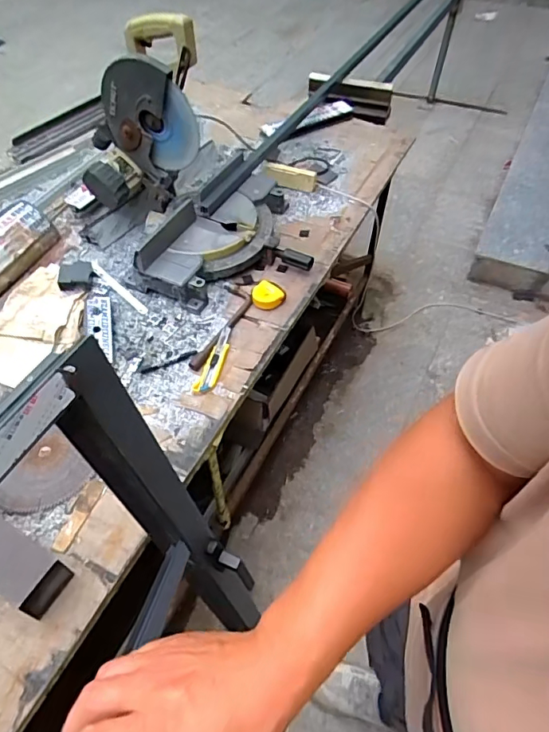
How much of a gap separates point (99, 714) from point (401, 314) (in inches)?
77.67

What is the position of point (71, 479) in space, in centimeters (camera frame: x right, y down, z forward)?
(-38.1, 21.0, 91.4)

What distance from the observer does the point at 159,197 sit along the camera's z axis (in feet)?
4.153

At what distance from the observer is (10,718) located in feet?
2.268

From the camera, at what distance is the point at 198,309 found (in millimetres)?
1161

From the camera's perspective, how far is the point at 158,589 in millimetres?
784

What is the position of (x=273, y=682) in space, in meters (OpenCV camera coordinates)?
(-0.001, 0.228, 0.365)

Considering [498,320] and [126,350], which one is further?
[498,320]

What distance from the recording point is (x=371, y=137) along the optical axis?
5.597ft

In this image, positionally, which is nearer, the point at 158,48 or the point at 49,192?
the point at 158,48

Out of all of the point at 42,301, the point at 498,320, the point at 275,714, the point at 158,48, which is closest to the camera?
the point at 275,714

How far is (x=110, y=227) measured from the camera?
4.307 feet

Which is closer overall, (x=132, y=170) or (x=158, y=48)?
(x=158, y=48)

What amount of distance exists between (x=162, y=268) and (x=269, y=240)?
0.283 meters

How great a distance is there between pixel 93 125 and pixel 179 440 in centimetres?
127.3

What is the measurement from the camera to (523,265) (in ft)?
7.127

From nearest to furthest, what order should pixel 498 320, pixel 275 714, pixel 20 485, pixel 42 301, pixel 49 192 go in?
pixel 275 714
pixel 20 485
pixel 42 301
pixel 49 192
pixel 498 320

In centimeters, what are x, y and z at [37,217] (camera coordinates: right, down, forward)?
(-64.1, -40.4, 127.9)

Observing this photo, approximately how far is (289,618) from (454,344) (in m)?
1.857

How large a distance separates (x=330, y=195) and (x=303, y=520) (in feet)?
3.358

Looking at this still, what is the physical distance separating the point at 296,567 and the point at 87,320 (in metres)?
0.944

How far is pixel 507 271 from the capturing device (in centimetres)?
220.3

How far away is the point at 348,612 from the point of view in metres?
0.387
